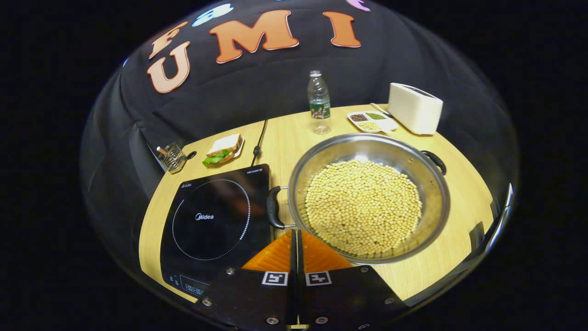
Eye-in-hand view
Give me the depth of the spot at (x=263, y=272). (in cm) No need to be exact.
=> 7 cm from the camera.
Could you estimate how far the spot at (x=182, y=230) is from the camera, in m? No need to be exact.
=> Looks like 0.19 m.
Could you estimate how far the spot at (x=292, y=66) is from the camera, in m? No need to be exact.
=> 0.47 m from the camera.
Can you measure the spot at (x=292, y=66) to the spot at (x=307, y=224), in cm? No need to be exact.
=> approx 63 cm
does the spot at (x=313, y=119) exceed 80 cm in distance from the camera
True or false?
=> False.
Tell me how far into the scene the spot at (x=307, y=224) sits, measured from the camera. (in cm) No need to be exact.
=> Roughly 20 cm.
